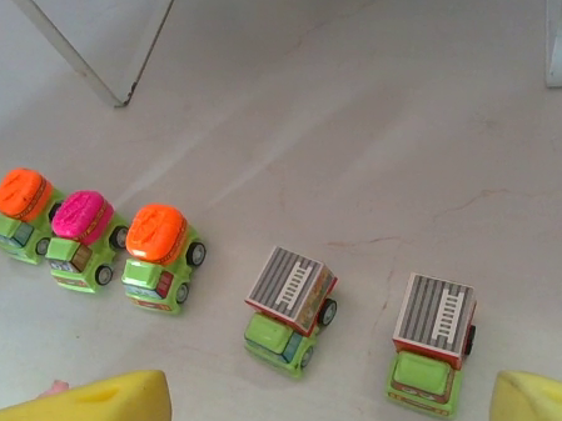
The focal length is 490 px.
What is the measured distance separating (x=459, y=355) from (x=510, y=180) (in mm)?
104

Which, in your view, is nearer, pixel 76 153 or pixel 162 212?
pixel 162 212

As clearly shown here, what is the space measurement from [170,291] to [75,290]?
0.243ft

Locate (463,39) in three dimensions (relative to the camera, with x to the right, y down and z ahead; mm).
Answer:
(109, -103, 287)

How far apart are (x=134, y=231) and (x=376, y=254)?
0.121m

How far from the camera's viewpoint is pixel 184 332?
25.6cm

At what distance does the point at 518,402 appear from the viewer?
0.254 feet

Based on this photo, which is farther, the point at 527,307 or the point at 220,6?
the point at 220,6

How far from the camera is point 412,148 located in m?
0.263

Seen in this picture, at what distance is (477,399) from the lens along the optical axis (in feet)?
0.642

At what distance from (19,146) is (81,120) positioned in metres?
0.051

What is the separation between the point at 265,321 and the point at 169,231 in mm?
71

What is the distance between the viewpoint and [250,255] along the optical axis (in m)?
0.265

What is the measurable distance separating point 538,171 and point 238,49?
21.4 cm

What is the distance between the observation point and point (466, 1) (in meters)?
0.300

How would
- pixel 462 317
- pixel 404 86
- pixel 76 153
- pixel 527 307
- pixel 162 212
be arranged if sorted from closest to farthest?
pixel 462 317 → pixel 527 307 → pixel 162 212 → pixel 404 86 → pixel 76 153

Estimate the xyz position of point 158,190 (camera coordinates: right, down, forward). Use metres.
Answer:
(-0.074, -0.012, 0.308)

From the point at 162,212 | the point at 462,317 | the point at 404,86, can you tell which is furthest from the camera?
the point at 404,86

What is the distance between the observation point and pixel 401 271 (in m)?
0.233

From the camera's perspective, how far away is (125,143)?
338mm

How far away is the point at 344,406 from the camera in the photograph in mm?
213

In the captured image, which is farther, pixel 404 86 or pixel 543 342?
pixel 404 86

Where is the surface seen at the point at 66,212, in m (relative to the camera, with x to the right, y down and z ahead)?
(-0.115, 0.002, 0.275)
